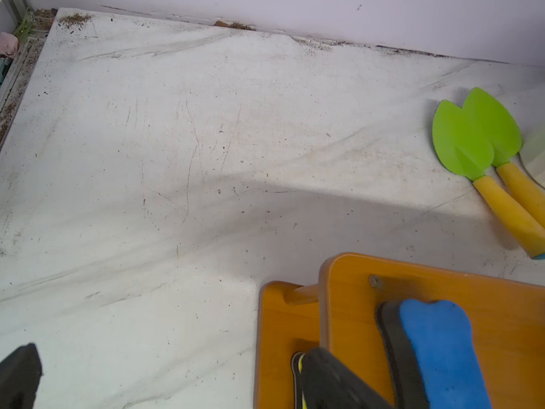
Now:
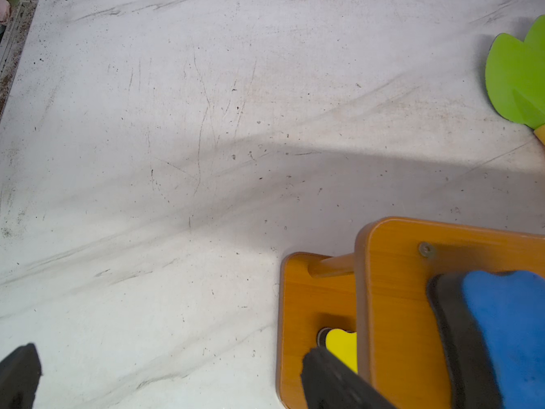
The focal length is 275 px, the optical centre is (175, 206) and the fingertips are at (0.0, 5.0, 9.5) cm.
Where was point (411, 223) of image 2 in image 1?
[363, 258]
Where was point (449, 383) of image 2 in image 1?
[393, 395]
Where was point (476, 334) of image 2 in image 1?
[410, 351]
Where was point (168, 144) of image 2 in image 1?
[160, 177]
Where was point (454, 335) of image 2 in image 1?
[395, 353]
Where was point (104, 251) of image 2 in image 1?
[96, 274]
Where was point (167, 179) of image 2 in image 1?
[158, 209]
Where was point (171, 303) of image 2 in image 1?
[157, 326]
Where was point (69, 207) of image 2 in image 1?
[64, 230]
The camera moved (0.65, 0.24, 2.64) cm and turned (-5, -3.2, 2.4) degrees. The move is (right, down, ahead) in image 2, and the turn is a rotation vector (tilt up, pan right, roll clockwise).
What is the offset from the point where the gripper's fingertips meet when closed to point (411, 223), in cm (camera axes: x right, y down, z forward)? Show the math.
In image 1: (363, 258)
Lens distortion: small
With the camera's turn undone = (363, 258) rotated by (5, 3.2, -2.4) degrees = (386, 227)
Shift in x = 386 - 411 = -25 px
Pixels from centre = 386 - 175 = 211 px
Depth = (focal length * move right - pixels from centre * move ahead) / shift = (275 * 0.65 - 211 * 2.64) / (-25) = (178.75 - 557.04) / (-25) = -378.29 / (-25) = 15.1 cm
Right of the camera = (x - centre x) * depth / focal length = (411 - 175) * 15.1 / 275 = 13.0 cm
Down from the camera = (y - centre y) * depth / focal length = (223 - 206) * 15.1 / 275 = 0.9 cm
From the fingertips = (right, down, depth) - fingertips = (13.0, 0.9, 15.1) - (0.0, 5.0, 9.5) = (13.0, -4.1, 5.6) cm
Would the fingertips close on that exact spot? no
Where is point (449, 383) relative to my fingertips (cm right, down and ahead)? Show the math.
In image 1: (393, 395)
Lens distortion: small
With the camera's turn undone = (393, 395) rotated by (5, 3.2, -2.4) degrees = (414, 360)
Shift in x = 414 - 449 = -35 px
Pixels from centre = 414 - 175 = 239 px
Depth = (focal length * move right - pixels from centre * move ahead) / shift = (275 * 0.65 - 239 * 2.64) / (-35) = (178.75 - 630.96) / (-35) = -452.21 / (-35) = 12.9 cm
Right of the camera: about 12.9 cm
Down from the camera: about 7.8 cm
From the fingertips = (right, down, depth) - fingertips = (12.9, 7.8, 12.9) - (0.0, 5.0, 9.5) = (12.9, 2.8, 3.4) cm
Would the fingertips close on that exact spot? no
